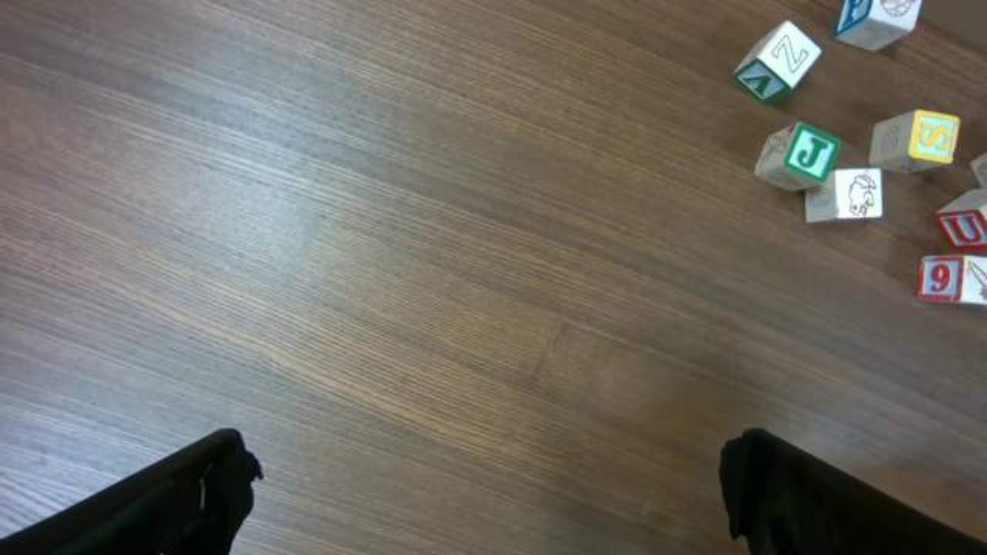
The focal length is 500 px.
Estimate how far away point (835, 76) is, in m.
0.34
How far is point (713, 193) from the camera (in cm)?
33.3
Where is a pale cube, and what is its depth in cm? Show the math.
Pixel: (782, 56)
Endpoints: (756, 45), (798, 81)
Size in the image = sqrt((798 - 756)^2 + (81 - 45)^2) = 55 px
Physical size: about 3.4 cm
Depth = focal length * physical size / size in the image = 500 * 3.4 / 55 = 30.9 cm
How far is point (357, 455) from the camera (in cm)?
31.5
